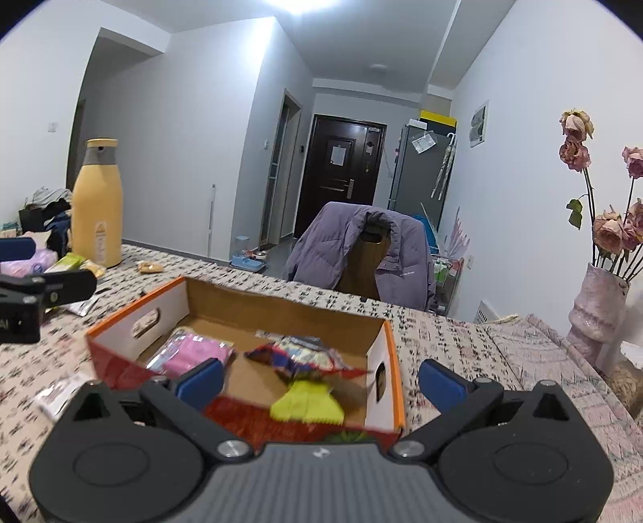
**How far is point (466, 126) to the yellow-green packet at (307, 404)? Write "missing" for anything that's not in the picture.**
2.84 m

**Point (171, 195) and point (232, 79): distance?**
1.35 m

